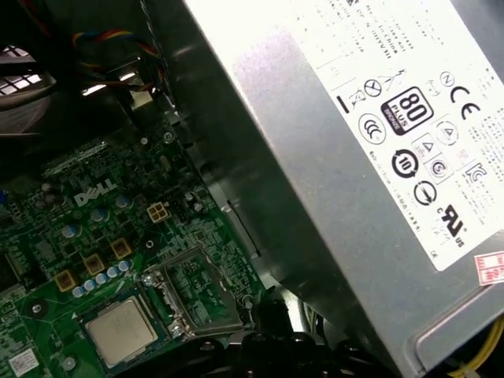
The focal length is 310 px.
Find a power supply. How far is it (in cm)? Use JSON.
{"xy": [378, 142], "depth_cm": 7.2}
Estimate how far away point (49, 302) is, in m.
0.19
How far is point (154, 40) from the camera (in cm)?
13.5
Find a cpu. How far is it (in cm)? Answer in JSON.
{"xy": [122, 331], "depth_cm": 18.5}
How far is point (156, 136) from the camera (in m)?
0.21
